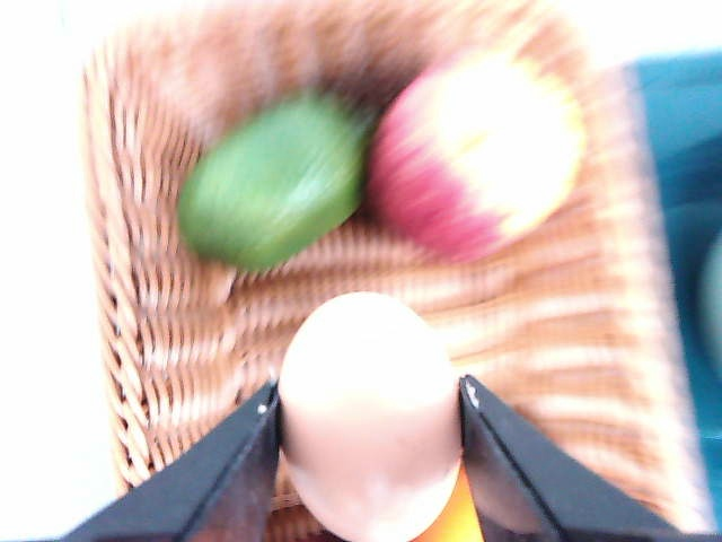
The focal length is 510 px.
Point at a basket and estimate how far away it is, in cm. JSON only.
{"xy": [147, 373], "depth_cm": 18.1}
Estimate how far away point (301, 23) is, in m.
0.197
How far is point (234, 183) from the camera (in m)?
0.184
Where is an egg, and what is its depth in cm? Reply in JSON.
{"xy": [368, 410], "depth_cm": 10.7}
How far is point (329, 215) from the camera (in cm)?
20.3
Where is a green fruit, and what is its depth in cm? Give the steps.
Pixel: (273, 193)
Edges: (241, 126), (316, 238)
Size in pixels = √((316 − 241)² + (238 − 126)²) = 135 px
Actual size ≈ 5.1 cm
Depth = focal length × actual size / size in pixels = 510 × 5.1 / 135 = 19.3 cm
